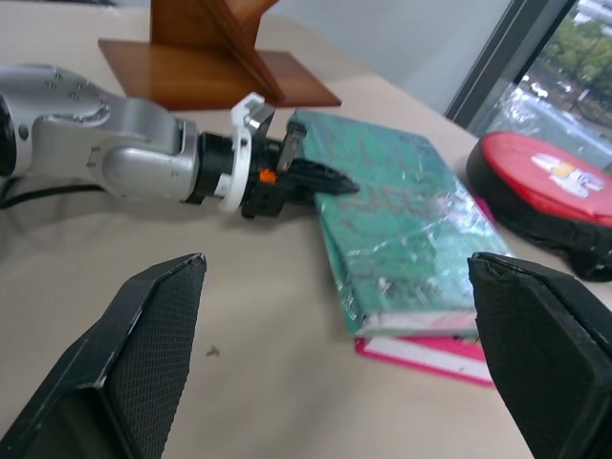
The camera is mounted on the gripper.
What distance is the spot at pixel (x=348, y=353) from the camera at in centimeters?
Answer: 26.9 centimetres
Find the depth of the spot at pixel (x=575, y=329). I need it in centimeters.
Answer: 6.3 centimetres
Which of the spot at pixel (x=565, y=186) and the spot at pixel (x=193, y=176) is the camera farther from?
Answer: the spot at pixel (x=565, y=186)
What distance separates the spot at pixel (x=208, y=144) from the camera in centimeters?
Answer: 26.5 centimetres
